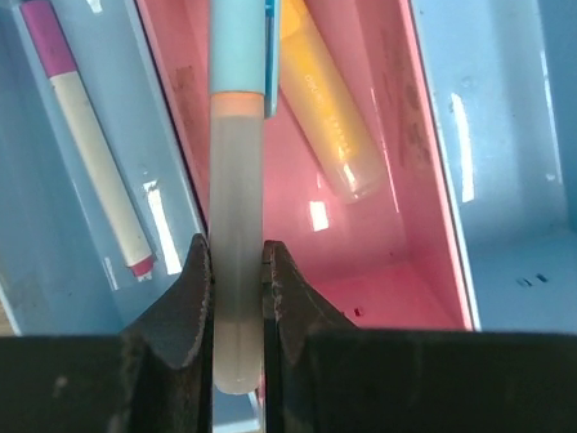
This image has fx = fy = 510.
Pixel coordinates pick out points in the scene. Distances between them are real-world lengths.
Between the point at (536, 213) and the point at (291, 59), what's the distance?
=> 130 millimetres.
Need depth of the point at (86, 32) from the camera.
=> 204 millimetres.
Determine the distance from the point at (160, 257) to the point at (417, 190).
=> 121 millimetres.
